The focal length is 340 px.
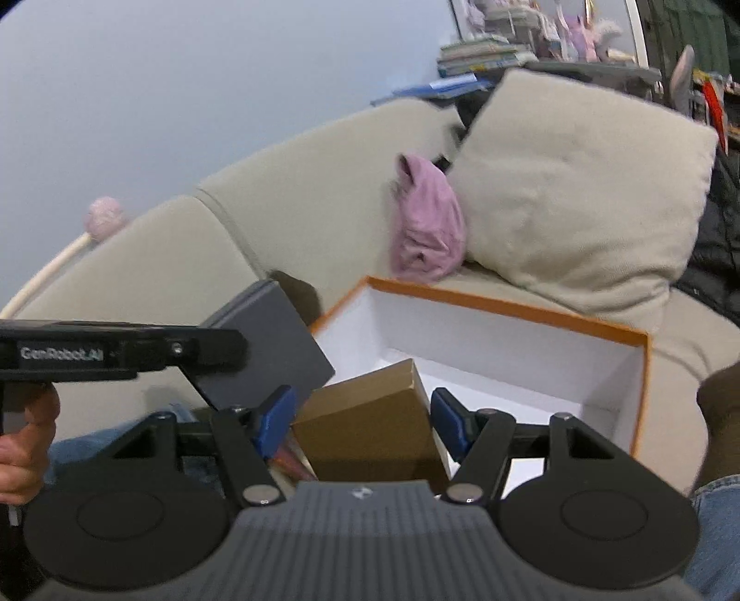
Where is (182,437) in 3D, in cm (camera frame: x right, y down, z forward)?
(-4.8, 3.2, 7.8)

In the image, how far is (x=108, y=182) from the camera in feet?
1.52

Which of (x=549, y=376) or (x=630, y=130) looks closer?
(x=549, y=376)

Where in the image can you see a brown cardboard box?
[370,426]

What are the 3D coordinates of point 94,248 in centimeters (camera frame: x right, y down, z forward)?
(-42.6, -10.5, 41.7)

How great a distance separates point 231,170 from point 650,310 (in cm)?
64.4

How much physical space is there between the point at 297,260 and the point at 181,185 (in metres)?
0.31

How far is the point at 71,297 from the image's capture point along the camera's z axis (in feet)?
1.10

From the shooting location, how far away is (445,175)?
565mm

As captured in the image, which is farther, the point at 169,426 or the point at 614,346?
the point at 614,346

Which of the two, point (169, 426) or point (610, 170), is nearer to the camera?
point (169, 426)

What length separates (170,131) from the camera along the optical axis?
0.51 meters

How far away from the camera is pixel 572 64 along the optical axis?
67.6 cm

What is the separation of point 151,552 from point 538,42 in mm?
1576

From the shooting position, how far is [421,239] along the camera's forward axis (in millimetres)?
519

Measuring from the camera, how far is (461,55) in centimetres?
86.9

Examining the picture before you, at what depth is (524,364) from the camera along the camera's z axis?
1.027 feet

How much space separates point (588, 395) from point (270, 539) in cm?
33.3
